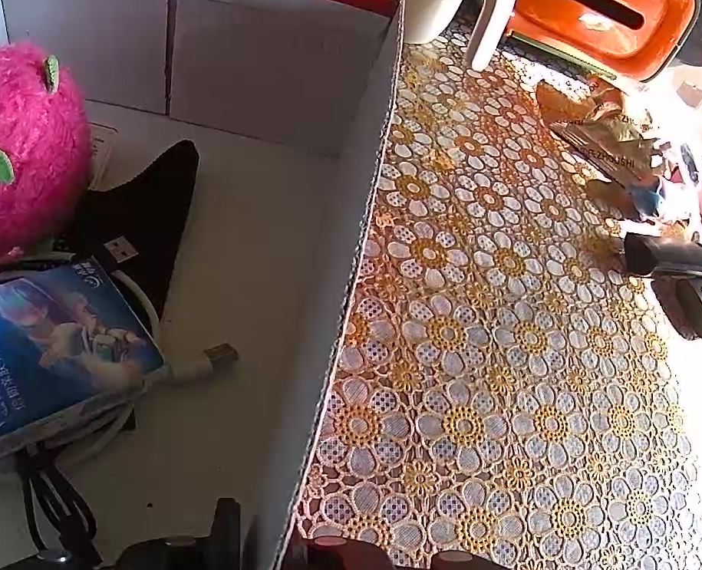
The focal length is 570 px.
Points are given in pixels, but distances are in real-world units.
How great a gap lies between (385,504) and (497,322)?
11.0cm

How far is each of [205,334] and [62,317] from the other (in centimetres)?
6.9

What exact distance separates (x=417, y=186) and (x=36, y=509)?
9.70 inches

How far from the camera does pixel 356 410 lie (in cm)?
23.0

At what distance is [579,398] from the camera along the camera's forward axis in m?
0.266

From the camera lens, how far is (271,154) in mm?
288

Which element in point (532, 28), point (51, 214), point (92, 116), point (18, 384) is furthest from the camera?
point (532, 28)

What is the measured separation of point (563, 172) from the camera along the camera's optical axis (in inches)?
14.44

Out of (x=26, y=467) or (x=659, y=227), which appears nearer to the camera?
(x=26, y=467)

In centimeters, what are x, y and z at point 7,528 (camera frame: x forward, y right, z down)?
(15.7, -11.7, 8.1)

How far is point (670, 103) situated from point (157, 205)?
42.3 centimetres

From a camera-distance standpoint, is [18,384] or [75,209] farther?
[75,209]

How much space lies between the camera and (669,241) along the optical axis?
1.090ft

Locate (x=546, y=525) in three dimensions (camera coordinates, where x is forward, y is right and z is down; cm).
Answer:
(22.5, 8.9, 10.0)

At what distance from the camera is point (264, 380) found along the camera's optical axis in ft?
0.715

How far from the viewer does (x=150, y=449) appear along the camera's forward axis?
0.190 meters

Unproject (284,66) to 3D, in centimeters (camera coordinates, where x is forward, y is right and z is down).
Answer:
(25.8, -2.8, -10.5)

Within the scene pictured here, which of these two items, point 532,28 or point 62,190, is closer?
point 62,190

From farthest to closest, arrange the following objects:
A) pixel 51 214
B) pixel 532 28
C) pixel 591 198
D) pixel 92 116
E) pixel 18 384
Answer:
pixel 532 28
pixel 591 198
pixel 92 116
pixel 51 214
pixel 18 384

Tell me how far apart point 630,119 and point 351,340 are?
0.956 ft

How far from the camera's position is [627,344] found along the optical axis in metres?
0.297

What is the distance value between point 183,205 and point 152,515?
13.6 cm

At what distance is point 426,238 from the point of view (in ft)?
0.964
